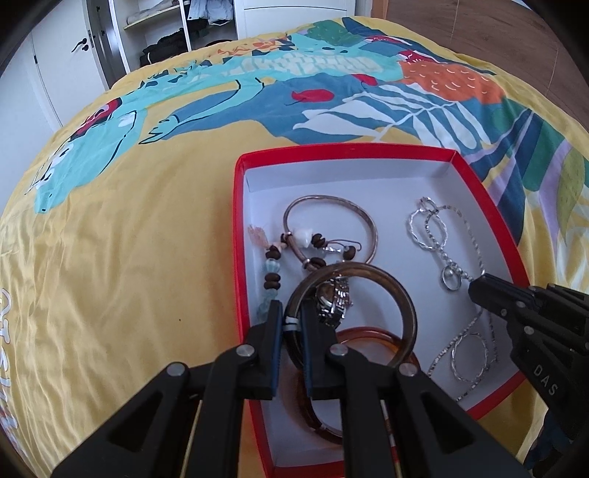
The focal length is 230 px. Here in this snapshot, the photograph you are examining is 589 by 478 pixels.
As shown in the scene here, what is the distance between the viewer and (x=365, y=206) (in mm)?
173

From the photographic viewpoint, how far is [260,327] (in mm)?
97

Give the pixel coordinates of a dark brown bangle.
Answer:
[401, 305]

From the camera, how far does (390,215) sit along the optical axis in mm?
169

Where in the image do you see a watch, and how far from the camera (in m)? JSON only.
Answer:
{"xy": [333, 298], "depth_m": 0.127}

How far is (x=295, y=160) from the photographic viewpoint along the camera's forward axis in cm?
16.3

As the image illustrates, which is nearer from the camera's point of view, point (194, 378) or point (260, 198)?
point (194, 378)

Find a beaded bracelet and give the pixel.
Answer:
(272, 272)

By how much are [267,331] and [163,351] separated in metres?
0.087

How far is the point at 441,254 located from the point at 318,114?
7.80 inches

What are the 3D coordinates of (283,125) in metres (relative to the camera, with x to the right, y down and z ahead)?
(-0.009, -0.135, 0.223)

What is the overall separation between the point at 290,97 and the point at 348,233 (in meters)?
0.237

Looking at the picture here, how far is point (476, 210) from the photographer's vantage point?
0.490 ft

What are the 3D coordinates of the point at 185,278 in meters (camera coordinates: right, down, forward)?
(-0.074, 0.021, 0.146)

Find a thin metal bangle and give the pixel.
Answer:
[366, 218]

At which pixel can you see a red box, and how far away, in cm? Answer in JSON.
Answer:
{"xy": [478, 191], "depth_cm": 14.6}

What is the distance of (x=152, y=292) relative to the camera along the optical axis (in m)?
0.142

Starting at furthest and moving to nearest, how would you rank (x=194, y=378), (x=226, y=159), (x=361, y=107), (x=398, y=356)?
(x=361, y=107)
(x=226, y=159)
(x=398, y=356)
(x=194, y=378)

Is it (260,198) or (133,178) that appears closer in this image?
(260,198)

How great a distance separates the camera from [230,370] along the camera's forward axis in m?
0.065

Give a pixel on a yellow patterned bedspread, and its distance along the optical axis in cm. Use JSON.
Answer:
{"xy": [110, 276], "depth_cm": 15.0}

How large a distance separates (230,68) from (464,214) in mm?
536

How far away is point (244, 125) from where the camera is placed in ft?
0.731
